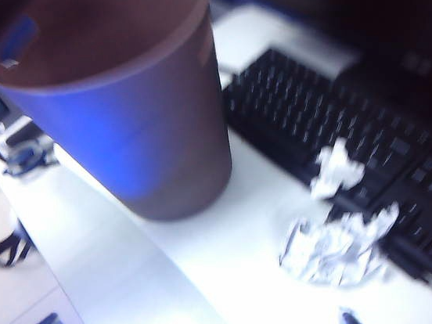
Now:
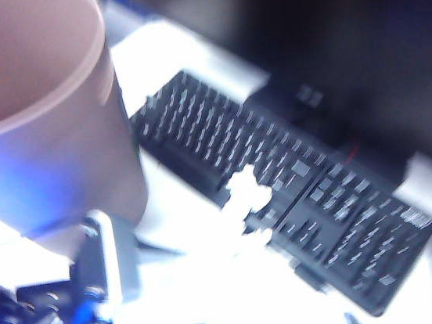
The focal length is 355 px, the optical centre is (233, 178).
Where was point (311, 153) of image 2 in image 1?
[413, 130]
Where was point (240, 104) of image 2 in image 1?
[331, 80]
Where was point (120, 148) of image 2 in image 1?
[213, 114]
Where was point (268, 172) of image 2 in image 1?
[361, 149]
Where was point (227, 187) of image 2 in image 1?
[315, 162]
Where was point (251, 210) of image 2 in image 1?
[341, 188]
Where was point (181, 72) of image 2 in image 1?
[270, 50]
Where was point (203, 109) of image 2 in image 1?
[292, 85]
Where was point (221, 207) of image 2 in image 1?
[306, 184]
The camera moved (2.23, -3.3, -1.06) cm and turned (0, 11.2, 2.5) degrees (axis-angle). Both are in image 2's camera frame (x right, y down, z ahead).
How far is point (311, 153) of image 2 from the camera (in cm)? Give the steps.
Same point in image 1: (413, 130)
Lens distortion: small
Corrected for the turn = (413, 130) rotated by (0, -11.2, -2.5) degrees = (331, 128)
Parallax in y = 128 − 153 = -25 px
Pixels from centre = 128 − 178 = -50 px
Depth = (focal length × move down − pixels from centre × move ahead) / parallax = (355 × (-3.3) − (-50) × (-1.06)) / (-25) = (-1171.5 − 53) / (-25) = -1224.5 / (-25) = 49.0 cm
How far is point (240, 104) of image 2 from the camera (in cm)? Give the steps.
Same point in image 1: (331, 80)
Lens distortion: small
Corrected for the turn = (331, 80) rotated by (0, -11.2, -2.5) degrees = (255, 81)
Parallax in y = 81 − 104 = -23 px
Pixels from centre = 81 − 178 = -97 px
Depth = (focal length × move down − pixels from centre × move ahead) / parallax = (355 × (-3.3) − (-97) × (-1.06)) / (-23) = (-1171.5 − 102.82) / (-23) = -1274.32 / (-23) = 55.4 cm
